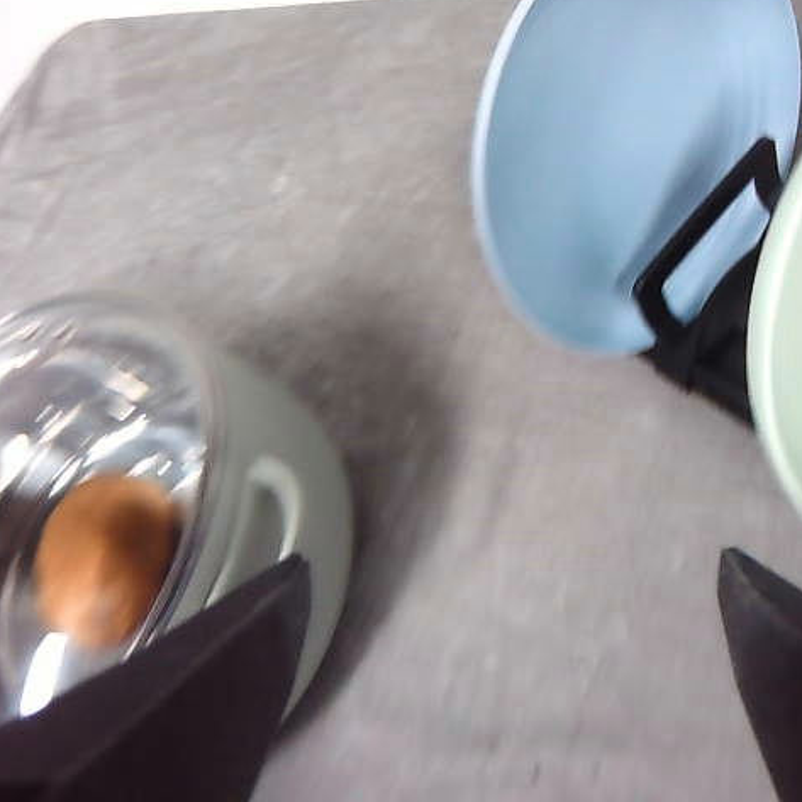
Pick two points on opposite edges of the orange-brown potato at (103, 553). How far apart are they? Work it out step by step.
Physical size ≈ 8.5 cm
Edge pixels: (72, 637), (132, 477)
Size in the image = sqrt((132 - 72)^2 + (637 - 477)^2) = 171 px
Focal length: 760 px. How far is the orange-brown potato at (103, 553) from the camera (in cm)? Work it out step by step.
Distance = focal length * physical size / size in the image = 760 * 8.5 / 171 = 37.8 cm
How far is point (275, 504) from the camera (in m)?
0.352
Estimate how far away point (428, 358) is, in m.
0.495
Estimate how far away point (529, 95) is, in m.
0.327
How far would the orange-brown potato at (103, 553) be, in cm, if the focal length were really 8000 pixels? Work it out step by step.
Distance = focal length * physical size / size in the image = 8000 * 8.5 / 171 = 397.7 cm
